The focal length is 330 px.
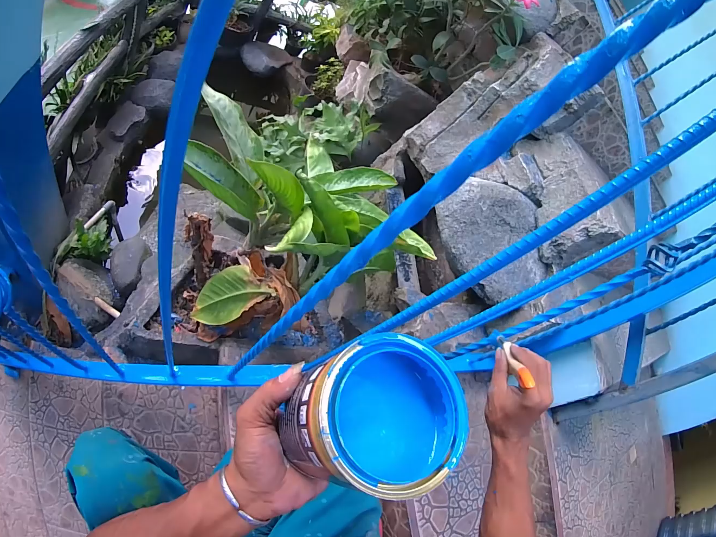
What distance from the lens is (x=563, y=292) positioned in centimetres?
61.7

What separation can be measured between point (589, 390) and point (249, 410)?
0.68 m

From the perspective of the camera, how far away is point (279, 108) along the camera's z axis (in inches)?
106.71

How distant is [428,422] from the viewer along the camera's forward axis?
0.763ft

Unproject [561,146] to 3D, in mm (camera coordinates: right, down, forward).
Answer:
(487, -305, 662)

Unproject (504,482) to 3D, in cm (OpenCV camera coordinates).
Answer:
(18.8, 29.1, 34.9)

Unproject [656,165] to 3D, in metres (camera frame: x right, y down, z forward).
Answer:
(0.170, -0.062, 0.127)

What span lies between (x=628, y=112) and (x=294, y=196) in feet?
2.60

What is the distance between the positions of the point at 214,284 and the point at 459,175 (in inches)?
24.46

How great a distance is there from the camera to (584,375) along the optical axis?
1.866 ft

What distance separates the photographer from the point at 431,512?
1.783ft

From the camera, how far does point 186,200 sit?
1.24 metres

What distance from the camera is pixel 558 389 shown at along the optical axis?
614mm

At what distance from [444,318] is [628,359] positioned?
0.42 meters

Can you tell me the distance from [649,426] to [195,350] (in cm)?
186.3

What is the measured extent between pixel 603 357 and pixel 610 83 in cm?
100.7

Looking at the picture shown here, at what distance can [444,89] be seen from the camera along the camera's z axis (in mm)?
1190

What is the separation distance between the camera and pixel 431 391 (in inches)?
9.70
